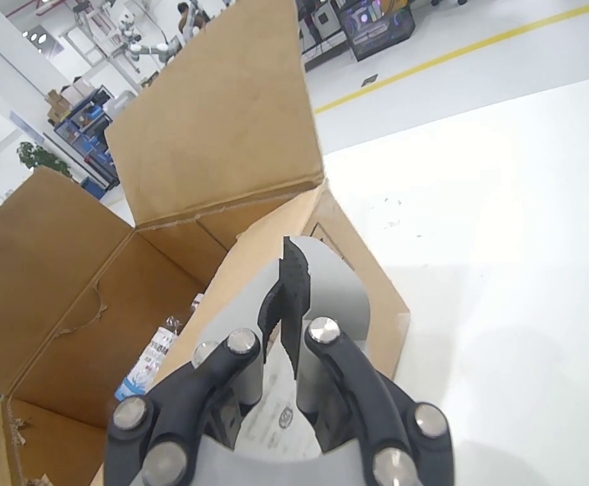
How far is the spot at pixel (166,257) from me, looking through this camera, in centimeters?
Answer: About 39.9 centimeters from the camera.
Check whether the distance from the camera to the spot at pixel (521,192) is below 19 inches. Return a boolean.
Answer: true
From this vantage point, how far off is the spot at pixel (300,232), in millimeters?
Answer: The camera is 160 millimeters from the spot at pixel (300,232).
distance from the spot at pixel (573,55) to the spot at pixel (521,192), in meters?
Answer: It comes to 1.620 meters.
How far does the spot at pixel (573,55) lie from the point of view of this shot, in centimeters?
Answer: The camera is 128.3 centimeters from the spot at pixel (573,55).
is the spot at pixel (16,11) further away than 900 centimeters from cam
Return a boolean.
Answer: false
